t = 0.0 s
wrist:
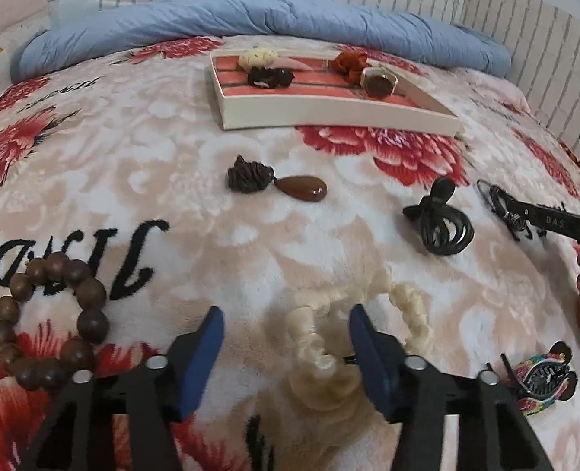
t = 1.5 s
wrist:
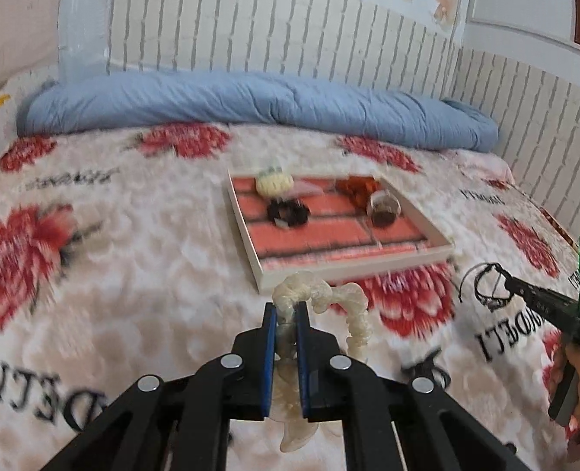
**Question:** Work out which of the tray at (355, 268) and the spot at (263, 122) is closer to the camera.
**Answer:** The tray at (355, 268) is the nearer one.

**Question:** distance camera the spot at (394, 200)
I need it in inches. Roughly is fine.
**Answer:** It's about 18 in away.

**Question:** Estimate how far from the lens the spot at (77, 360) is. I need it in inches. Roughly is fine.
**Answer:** 7 in, roughly.

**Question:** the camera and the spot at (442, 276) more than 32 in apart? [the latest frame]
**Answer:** No

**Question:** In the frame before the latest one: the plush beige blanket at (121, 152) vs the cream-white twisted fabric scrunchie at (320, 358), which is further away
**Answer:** I'd go with the plush beige blanket.

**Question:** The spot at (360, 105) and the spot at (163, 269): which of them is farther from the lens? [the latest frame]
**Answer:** That would be the spot at (360, 105).

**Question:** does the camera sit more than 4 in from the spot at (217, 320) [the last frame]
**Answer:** Yes

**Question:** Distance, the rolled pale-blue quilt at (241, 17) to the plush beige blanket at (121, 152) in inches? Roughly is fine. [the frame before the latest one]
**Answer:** It comes to 27 in.

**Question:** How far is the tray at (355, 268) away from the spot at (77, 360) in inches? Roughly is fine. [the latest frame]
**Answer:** ~13 in

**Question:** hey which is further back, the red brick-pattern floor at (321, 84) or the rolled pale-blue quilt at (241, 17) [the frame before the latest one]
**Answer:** The rolled pale-blue quilt lies farther out.

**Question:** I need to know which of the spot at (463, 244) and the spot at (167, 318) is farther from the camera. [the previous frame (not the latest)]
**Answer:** The spot at (463, 244), it's more distant.

